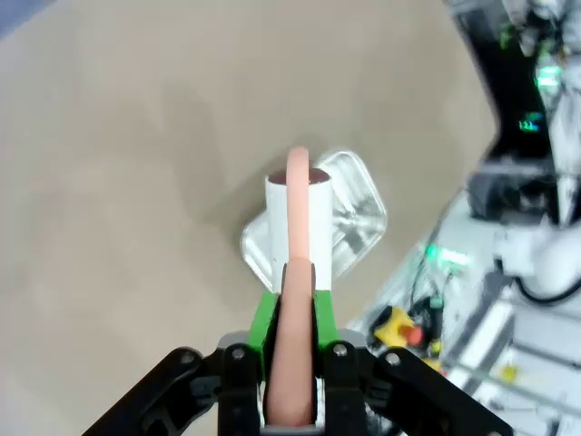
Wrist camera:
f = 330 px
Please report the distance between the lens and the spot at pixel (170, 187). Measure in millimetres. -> 346 millimetres
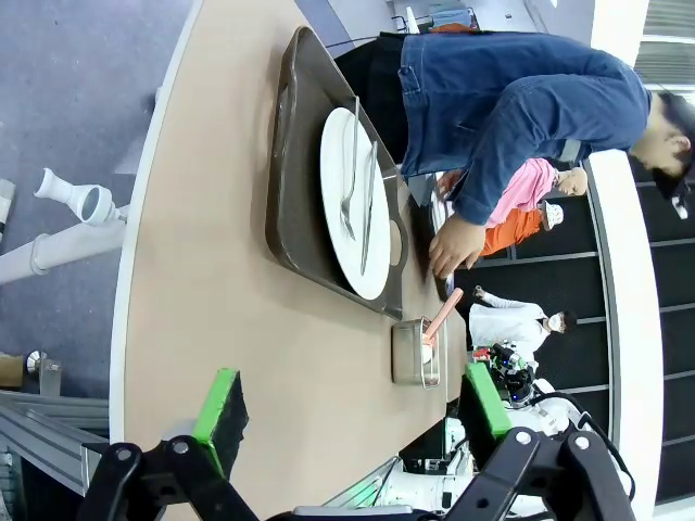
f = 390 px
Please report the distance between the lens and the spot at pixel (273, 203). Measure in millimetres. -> 336 millimetres
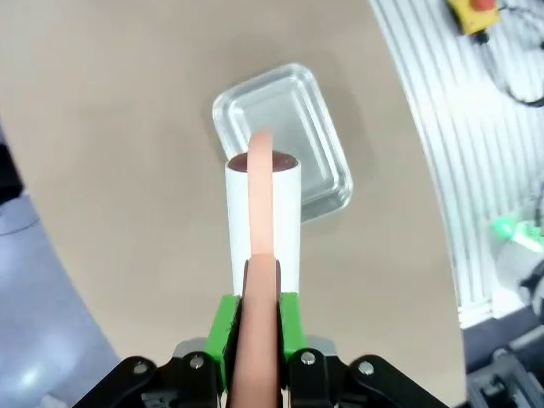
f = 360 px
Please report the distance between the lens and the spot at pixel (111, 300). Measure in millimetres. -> 560 millimetres
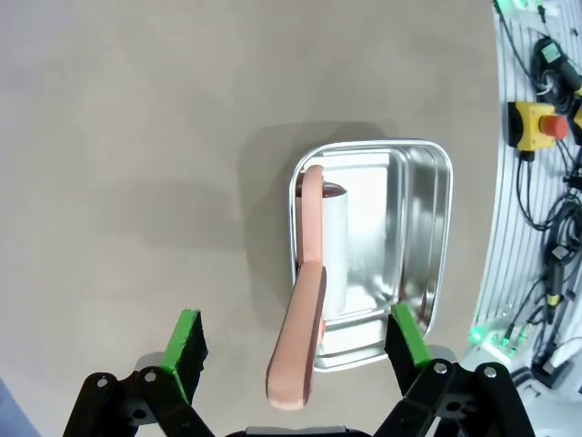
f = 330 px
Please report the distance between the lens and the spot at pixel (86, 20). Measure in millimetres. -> 185 millimetres
